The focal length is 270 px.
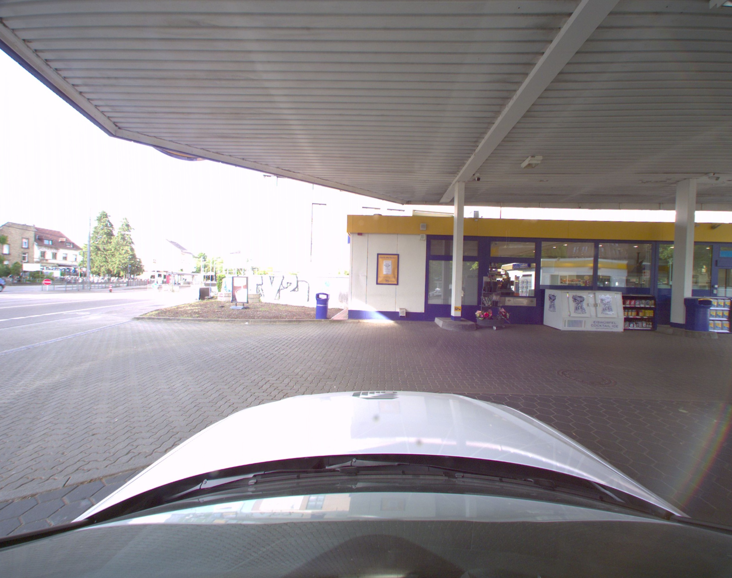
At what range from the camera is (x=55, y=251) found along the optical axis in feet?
217

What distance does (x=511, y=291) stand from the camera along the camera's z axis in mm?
10647

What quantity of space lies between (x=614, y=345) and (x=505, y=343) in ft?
8.72

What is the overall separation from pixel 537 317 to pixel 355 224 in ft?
22.6

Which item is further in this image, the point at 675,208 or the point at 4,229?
the point at 4,229

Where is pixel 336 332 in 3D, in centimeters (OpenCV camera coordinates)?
(-97, 124, 770)

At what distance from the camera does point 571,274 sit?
13861 millimetres

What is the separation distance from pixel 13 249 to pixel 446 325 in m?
93.2

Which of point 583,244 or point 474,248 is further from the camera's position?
point 583,244

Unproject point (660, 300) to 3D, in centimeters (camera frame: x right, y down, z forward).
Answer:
(961, 44, 911)

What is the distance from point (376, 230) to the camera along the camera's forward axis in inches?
364

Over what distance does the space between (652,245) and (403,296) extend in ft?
27.5

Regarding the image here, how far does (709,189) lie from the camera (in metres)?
8.99

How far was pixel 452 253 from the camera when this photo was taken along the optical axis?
8.67 meters

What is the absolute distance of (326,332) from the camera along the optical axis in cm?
761

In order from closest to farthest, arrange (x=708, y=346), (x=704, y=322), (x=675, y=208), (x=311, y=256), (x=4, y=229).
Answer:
(x=708, y=346) < (x=704, y=322) < (x=675, y=208) < (x=311, y=256) < (x=4, y=229)

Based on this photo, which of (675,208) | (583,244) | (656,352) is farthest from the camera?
(583,244)

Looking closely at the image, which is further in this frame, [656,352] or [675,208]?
[675,208]

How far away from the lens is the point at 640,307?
29.7ft

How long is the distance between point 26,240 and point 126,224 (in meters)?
19.2

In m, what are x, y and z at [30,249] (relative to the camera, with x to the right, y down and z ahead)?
(-75.93, -8.24, 61.08)

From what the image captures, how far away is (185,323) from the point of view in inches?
385

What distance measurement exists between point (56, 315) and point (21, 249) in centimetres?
7815
